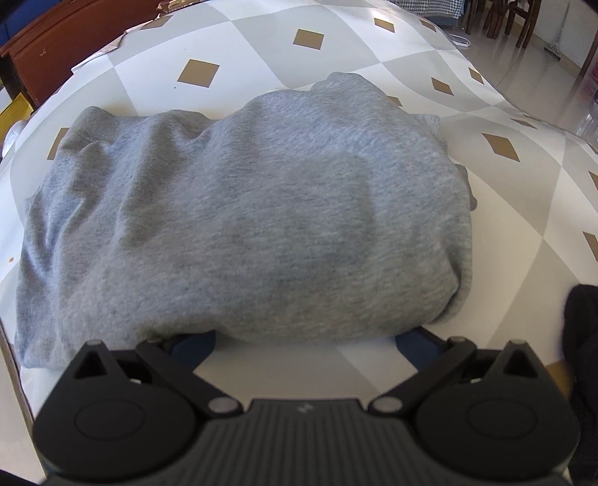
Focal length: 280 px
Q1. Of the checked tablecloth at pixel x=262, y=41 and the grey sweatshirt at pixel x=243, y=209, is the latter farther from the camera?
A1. No.

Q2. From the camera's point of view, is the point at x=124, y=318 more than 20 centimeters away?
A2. No.

